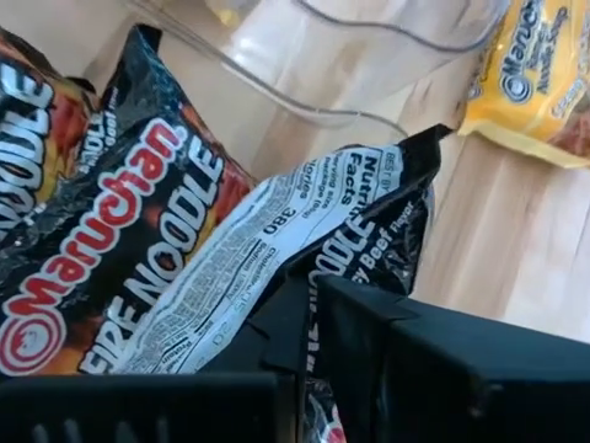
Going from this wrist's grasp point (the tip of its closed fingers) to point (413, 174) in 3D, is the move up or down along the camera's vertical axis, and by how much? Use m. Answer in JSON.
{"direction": "up", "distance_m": 0.034}

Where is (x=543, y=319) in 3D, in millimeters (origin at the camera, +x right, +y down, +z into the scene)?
(178, 70, 291)

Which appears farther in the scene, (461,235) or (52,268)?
(461,235)

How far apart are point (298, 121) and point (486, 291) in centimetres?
17.3

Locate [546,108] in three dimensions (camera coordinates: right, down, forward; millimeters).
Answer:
(172, -77, 281)

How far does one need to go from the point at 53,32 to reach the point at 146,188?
0.147 meters

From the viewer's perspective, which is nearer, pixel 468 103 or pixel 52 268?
pixel 52 268

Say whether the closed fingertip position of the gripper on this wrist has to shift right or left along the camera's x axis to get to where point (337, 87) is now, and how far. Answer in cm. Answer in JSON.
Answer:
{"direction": "right", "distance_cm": 2.4}

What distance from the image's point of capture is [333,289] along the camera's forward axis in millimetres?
90

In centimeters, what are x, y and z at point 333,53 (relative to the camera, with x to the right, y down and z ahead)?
(2.6, -11.3, 27.0)

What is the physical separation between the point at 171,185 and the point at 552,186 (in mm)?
300

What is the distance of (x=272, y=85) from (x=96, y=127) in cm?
13.6

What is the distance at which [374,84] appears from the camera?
0.911ft

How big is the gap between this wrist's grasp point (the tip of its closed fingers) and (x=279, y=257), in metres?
0.014

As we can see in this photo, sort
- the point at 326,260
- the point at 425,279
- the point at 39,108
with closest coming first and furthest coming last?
the point at 326,260, the point at 39,108, the point at 425,279

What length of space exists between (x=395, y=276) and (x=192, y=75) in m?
0.181

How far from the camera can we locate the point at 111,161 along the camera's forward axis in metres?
0.128

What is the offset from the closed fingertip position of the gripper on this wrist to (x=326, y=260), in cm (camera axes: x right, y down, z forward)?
(0.4, -0.9, 0.2)

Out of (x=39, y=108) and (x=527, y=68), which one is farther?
(x=527, y=68)

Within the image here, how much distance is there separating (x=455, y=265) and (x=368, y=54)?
156 millimetres

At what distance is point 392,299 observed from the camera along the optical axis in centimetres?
8.0

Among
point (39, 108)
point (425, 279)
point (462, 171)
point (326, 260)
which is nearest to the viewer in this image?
point (326, 260)

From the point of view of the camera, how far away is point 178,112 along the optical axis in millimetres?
142

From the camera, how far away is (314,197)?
0.125 metres

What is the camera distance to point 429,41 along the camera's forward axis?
301mm

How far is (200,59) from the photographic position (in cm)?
23.8

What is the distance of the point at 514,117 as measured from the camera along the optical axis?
27.9cm
